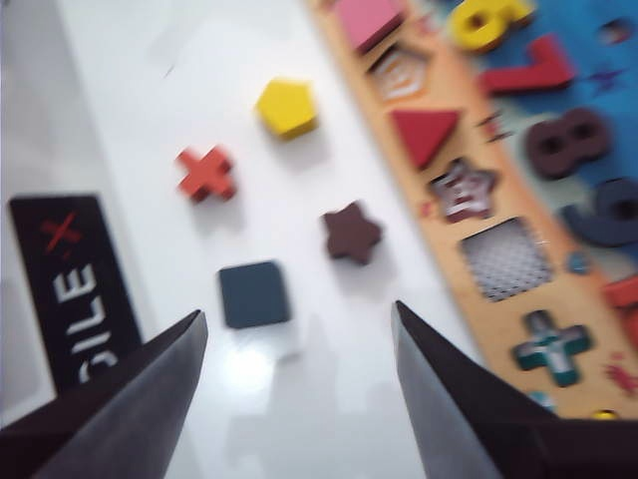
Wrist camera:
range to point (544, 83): 8.6 inches
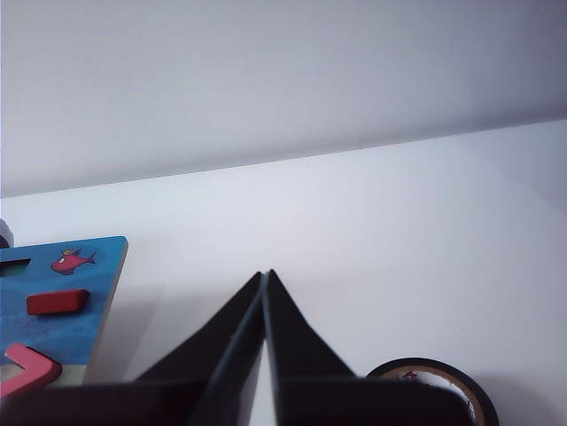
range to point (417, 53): 20.5 inches
